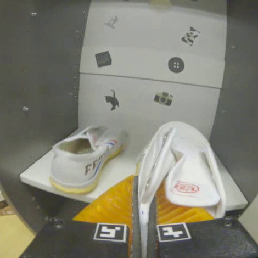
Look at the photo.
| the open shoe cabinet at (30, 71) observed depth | 23.7cm |
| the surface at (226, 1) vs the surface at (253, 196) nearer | The surface at (253, 196) |
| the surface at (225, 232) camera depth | 6.3cm |
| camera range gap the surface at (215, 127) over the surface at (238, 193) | 17.0cm |
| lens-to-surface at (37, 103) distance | 27.5cm |
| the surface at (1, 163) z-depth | 20.3cm |
